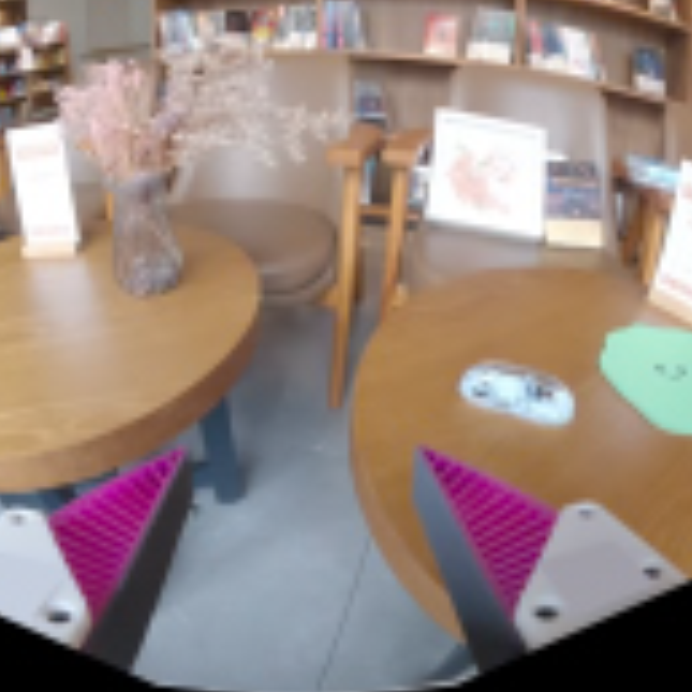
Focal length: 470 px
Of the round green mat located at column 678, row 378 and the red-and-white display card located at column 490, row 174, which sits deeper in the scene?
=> The red-and-white display card, I'd say.
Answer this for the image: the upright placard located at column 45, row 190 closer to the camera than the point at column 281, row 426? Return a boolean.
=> True
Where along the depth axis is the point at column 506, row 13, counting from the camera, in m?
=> 1.522 m or so.
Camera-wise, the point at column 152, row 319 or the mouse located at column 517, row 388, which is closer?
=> Pretty sure it's the mouse located at column 517, row 388.
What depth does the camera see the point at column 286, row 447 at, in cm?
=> Depth: 107.3 cm.
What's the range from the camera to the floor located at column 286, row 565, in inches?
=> Maybe 32.3 in.
